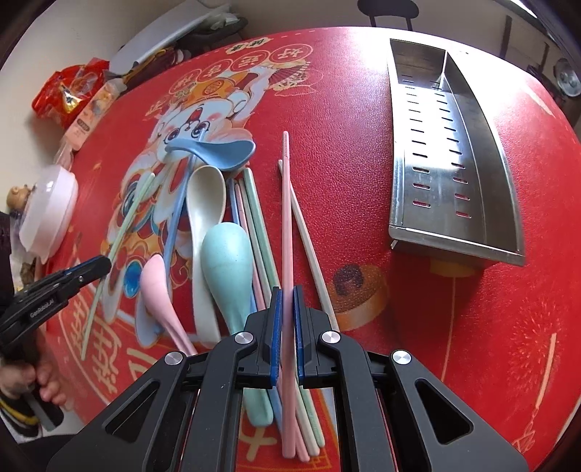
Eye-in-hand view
Input: What's the depth of the green chopstick at column 127, row 218 in this frame? Use millimeters. Answer in JSON.
Output: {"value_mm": 218}
Input: Can you tell how far the pink chopstick at column 287, row 218 is from the camera? Use millimeters. Answer in JSON.
Output: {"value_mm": 146}
Input: Work out how far pixel column 354, row 309 is from the camera's viewpoint. Use millimeters. Answer in JSON.
Output: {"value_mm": 135}
Input: How far does the cream chopstick at column 309, row 247 lie from the point of view of this shot? Use millimeters. Answer in JSON.
Output: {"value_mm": 151}
Input: Is pixel column 245, row 366 nearer to the point the photo was taken from than pixel column 175, row 146? Answer in JSON.
Output: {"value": true}
